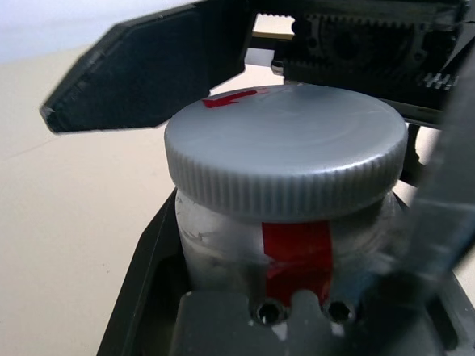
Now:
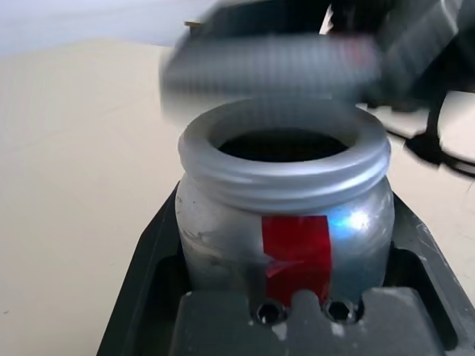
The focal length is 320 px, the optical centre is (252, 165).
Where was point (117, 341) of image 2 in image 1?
on the gripper
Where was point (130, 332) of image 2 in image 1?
on the gripper
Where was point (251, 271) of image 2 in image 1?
on the gripper
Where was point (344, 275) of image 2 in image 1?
on the gripper
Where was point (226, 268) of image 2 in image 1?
on the gripper
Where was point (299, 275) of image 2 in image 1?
on the gripper
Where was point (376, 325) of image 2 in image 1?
on the gripper
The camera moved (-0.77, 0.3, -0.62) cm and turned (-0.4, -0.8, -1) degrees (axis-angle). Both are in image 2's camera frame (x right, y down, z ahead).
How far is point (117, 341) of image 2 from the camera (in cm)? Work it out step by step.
Same point in image 1: it moves with the camera, so can't triangulate
Estimated depth ≈ 6.1 cm
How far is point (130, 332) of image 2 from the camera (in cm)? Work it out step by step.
Same point in image 1: it moves with the camera, so can't triangulate
Estimated depth ≈ 6.2 cm
